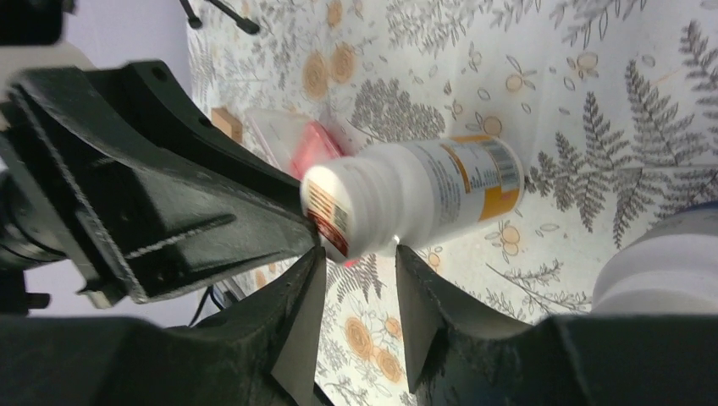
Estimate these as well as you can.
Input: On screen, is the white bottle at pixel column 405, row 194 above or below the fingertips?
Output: above
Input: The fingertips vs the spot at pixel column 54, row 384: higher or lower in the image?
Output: higher
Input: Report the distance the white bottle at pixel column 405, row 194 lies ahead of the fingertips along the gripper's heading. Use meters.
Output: 0.014 m
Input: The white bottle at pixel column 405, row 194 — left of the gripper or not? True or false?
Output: false
